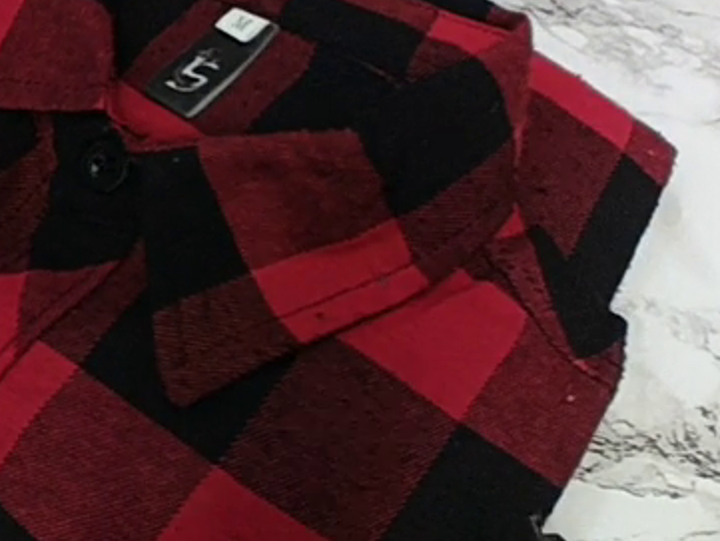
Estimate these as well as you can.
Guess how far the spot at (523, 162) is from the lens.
7.3 inches.
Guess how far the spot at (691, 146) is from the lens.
8.4 inches.
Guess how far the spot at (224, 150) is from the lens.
5.8 inches.
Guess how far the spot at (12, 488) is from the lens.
5.2 inches.
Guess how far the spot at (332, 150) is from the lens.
5.7 inches.
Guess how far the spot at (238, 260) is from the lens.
5.9 inches.
